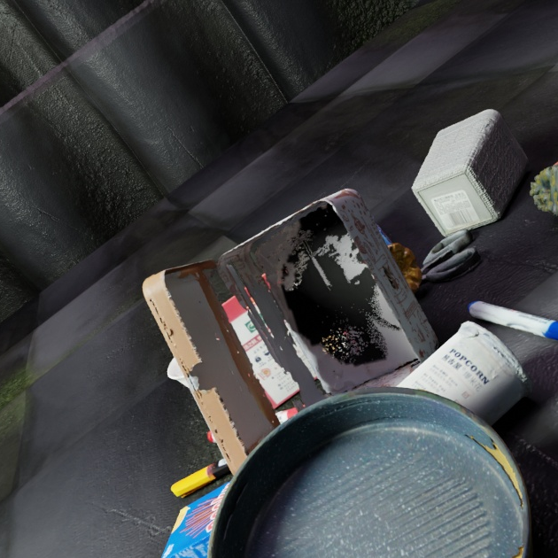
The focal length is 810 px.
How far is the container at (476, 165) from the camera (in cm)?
92.8
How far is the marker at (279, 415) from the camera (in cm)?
82.3
